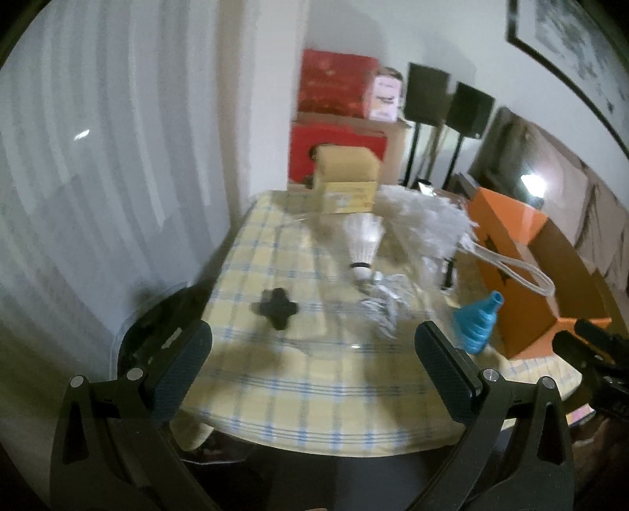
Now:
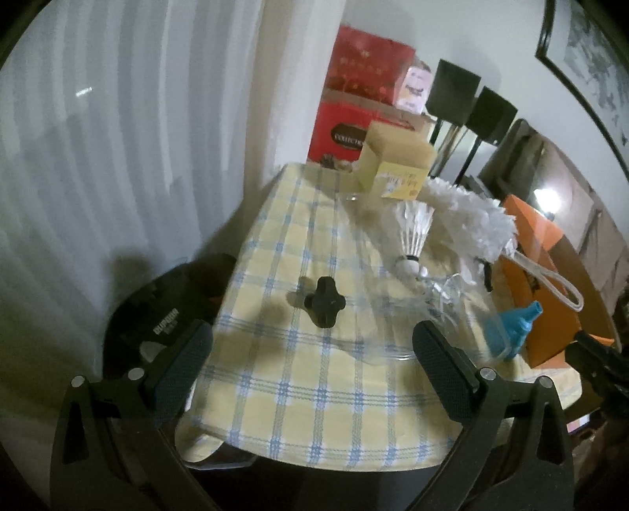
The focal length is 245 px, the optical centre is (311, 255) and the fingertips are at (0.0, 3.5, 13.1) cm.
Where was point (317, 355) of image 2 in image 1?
[273, 352]
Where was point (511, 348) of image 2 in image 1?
[473, 340]
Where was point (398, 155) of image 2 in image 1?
[343, 174]
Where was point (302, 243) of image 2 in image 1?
[267, 262]
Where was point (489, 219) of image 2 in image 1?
[437, 218]
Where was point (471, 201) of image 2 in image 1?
[421, 203]
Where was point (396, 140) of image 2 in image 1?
[339, 160]
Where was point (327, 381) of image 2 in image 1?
[280, 374]
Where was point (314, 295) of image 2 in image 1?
[269, 304]
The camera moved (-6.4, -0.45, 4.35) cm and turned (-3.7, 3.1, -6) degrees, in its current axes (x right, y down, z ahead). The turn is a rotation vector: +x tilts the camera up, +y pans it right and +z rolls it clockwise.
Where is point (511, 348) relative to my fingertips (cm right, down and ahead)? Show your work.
In image 1: (473, 340)
Lens distortion: too large to triangulate
Depth ≈ 19.6 cm
Right of the camera ≈ 23.1 cm
Down from the camera ≈ 10.7 cm
From the fingertips = (right, down, depth) - fingertips = (23.1, 10.7, 19.6) - (0.0, 3.5, 13.1) = (23.1, 7.2, 6.5) cm
Is that point where the fingertips would close? no
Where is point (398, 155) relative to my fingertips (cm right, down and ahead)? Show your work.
In image 1: (343, 174)
Lens distortion: too large to triangulate
Depth ≈ 24.3 cm
Right of the camera ≈ 9.6 cm
Down from the camera ≈ -11.1 cm
From the fingertips = (right, down, depth) - fingertips = (9.6, -11.1, 24.3) - (0.0, 3.5, 13.1) = (9.6, -14.6, 11.2) cm
Is that point where the fingertips would close? no
